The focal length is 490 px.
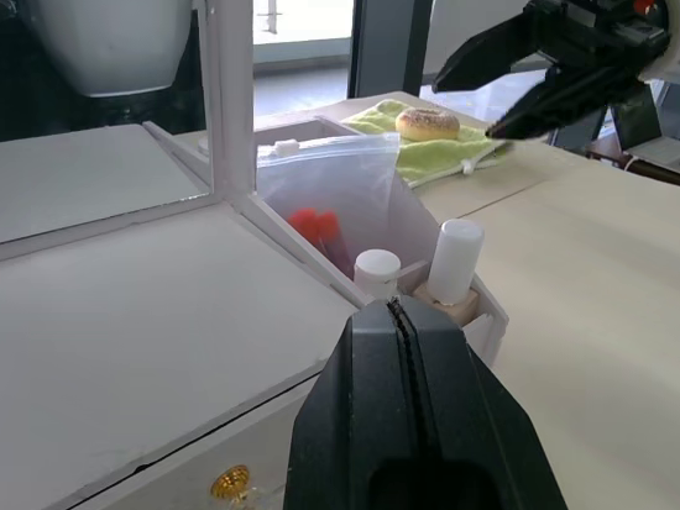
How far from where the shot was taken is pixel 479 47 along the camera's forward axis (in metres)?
0.262

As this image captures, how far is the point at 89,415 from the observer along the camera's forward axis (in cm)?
15.2

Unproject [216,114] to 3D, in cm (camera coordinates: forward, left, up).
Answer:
(24.8, 6.2, 7.1)

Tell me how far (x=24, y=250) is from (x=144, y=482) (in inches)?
5.13

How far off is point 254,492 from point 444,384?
148mm

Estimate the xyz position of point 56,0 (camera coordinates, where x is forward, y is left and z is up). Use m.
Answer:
(0.838, 0.487, 0.437)

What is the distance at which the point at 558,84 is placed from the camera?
256mm

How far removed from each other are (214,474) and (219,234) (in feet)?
0.392

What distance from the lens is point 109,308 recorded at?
195 millimetres

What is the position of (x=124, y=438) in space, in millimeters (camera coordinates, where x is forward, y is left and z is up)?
(145, 65, -56)

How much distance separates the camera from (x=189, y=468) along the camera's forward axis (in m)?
0.154

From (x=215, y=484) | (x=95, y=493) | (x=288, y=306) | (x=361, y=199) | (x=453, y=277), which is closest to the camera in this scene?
(x=95, y=493)

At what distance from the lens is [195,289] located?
0.209 metres

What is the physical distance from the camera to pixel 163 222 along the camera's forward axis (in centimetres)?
25.0

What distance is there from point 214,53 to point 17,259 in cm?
12.9

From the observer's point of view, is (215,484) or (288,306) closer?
(215,484)

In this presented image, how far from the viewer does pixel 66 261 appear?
8.58 inches

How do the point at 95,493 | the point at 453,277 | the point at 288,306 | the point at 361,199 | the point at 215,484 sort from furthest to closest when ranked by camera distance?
the point at 361,199
the point at 453,277
the point at 288,306
the point at 215,484
the point at 95,493

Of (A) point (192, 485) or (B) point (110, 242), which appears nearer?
(A) point (192, 485)

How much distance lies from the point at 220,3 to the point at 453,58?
12.5cm

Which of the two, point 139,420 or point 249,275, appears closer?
point 139,420

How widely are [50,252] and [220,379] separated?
0.375ft

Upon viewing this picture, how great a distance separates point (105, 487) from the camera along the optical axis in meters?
0.137
